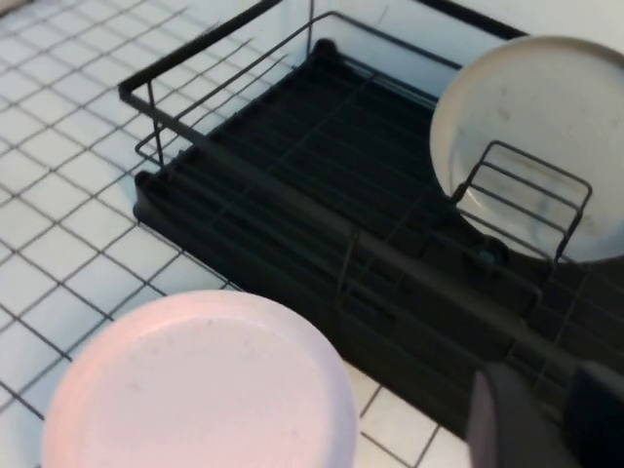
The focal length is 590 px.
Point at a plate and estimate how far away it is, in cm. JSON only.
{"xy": [211, 377], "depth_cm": 42.0}
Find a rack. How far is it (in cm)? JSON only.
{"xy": [293, 177], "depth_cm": 57.7}
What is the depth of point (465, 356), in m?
0.466
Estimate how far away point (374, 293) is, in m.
0.497
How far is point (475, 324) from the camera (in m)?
0.491
